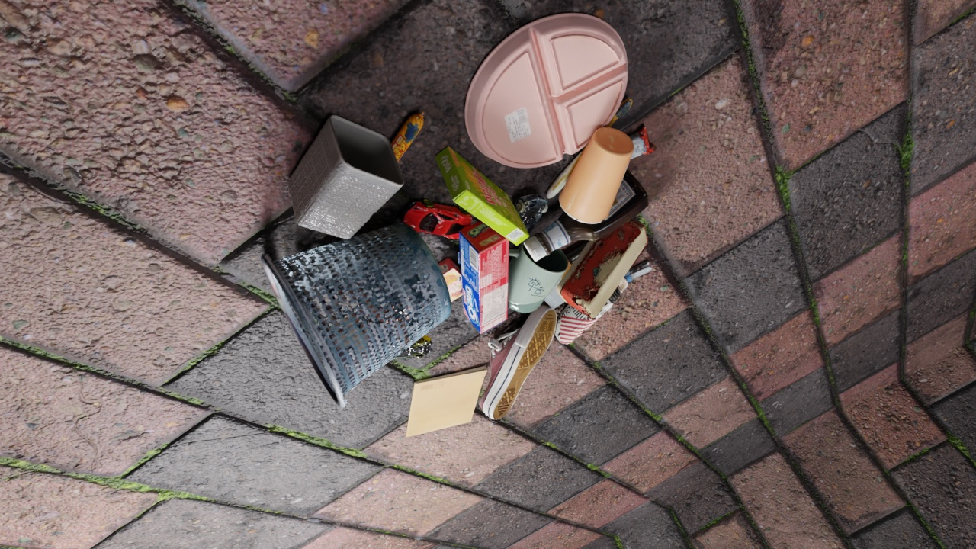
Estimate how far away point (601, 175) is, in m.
0.945
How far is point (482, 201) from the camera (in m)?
0.941
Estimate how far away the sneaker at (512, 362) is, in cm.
131.5
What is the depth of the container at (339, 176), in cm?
84.1
